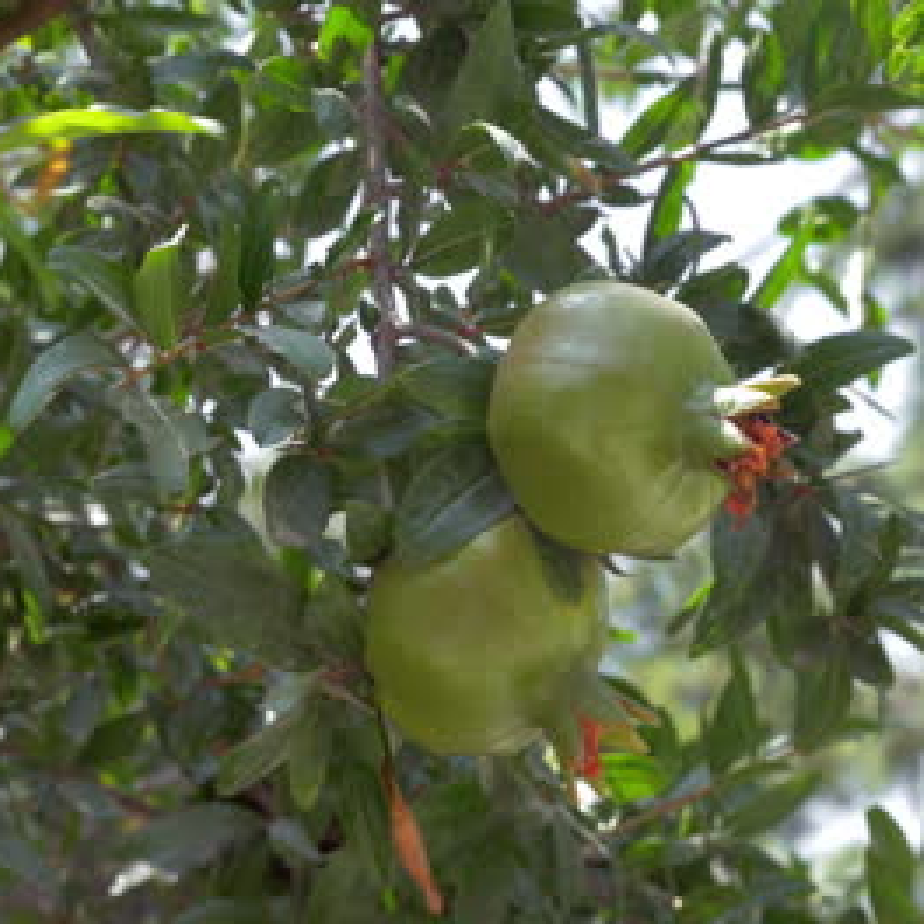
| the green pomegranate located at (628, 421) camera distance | 718 mm. |
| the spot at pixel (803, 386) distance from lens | 818 mm. |
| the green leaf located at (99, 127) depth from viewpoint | 669 mm. |
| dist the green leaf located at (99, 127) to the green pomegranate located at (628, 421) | 173 mm. |
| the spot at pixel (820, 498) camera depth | 970 mm. |
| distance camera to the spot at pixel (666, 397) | 725 mm. |
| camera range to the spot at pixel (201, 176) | 989 mm. |
